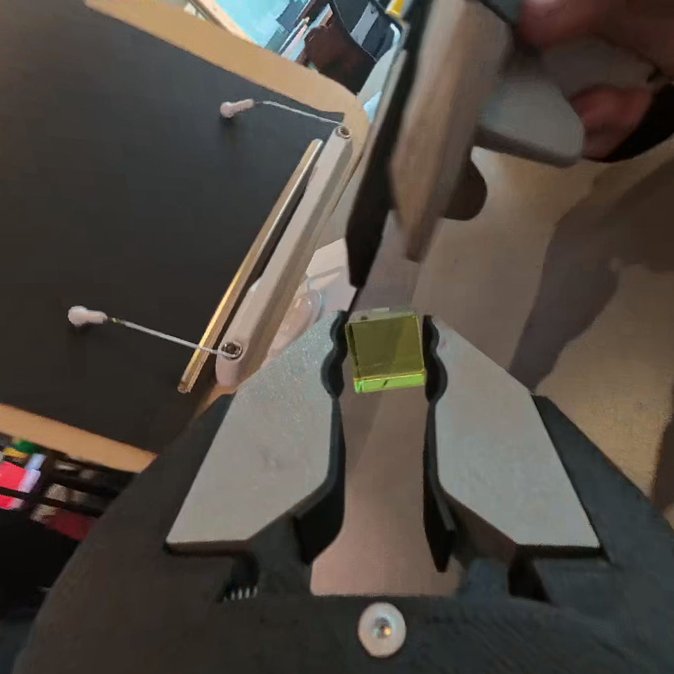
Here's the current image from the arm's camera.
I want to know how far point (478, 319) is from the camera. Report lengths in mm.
Approx. 227 mm.
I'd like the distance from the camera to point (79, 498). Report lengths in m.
Approx. 2.668 m.
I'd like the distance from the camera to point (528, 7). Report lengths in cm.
Approx. 11.3 cm.
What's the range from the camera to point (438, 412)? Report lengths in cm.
Approx. 8.6 cm.
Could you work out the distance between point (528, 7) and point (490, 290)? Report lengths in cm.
Approx. 14.2 cm.
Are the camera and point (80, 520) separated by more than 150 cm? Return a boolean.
True
